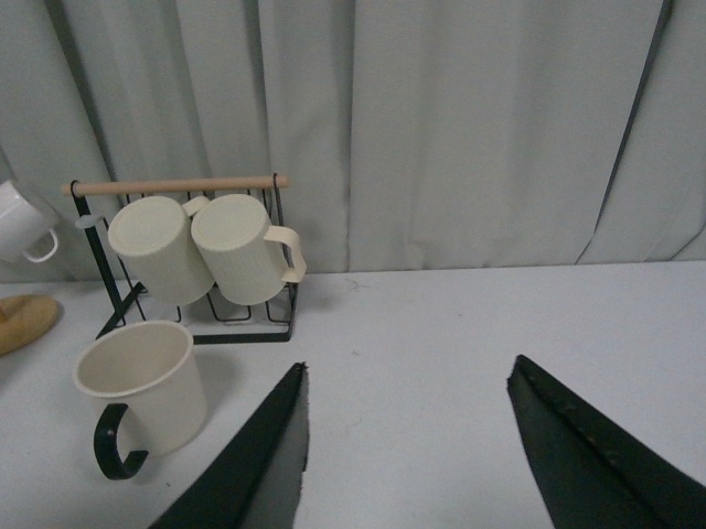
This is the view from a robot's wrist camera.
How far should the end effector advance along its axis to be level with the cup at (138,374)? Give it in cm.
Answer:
23.2 centimetres
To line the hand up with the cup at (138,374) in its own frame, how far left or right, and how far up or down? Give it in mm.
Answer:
left: 212 millimetres, down: 223 millimetres
